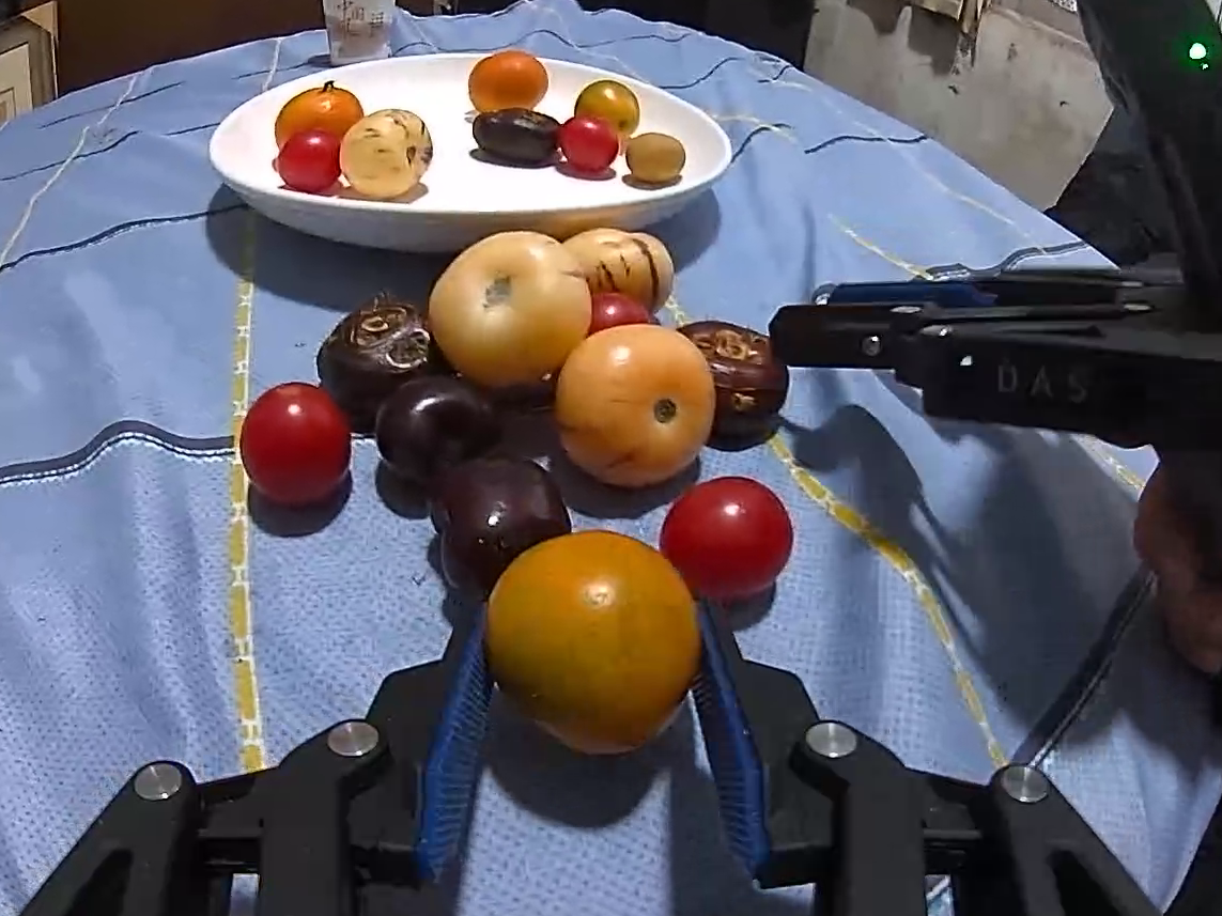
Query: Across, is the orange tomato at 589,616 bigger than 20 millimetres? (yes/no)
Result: yes
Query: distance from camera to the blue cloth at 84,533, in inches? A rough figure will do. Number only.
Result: 6
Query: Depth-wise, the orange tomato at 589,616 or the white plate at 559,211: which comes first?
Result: orange tomato
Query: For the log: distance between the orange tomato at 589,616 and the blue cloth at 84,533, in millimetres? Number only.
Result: 145
